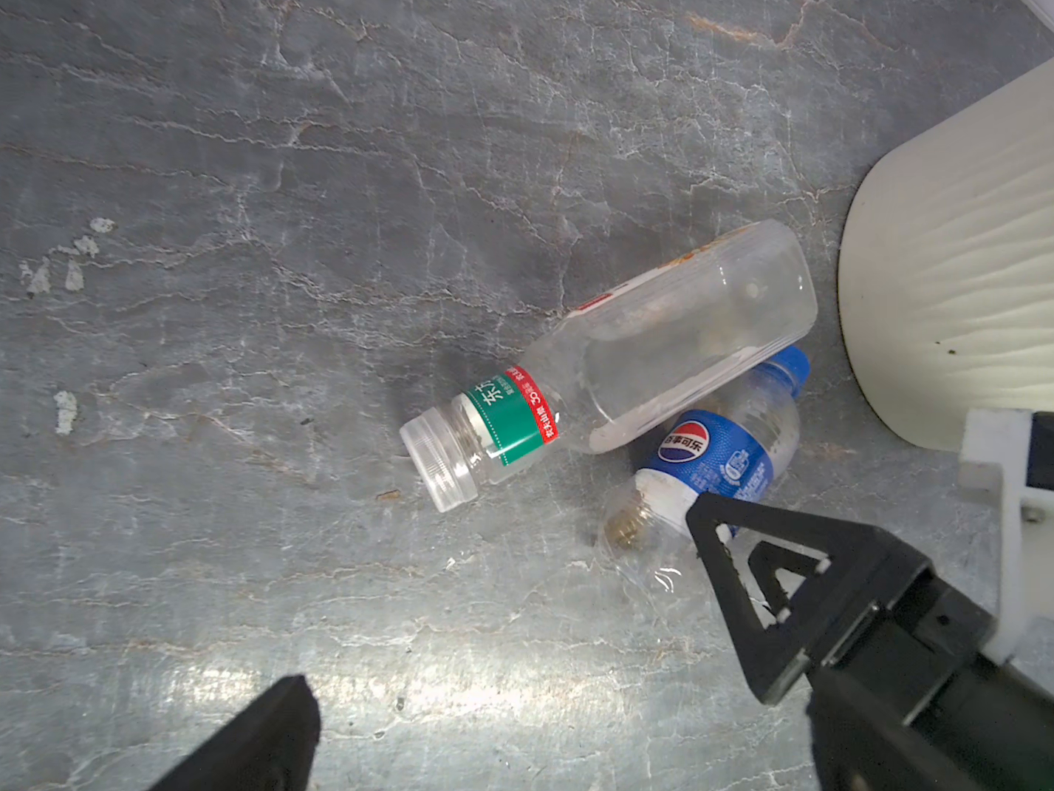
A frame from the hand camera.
- Judging by true size rather than image size, which is smaller: the green label or the small bottle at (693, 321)?
- the green label
- Compared with the small bottle, is the green label further right or left in the photo?
- left
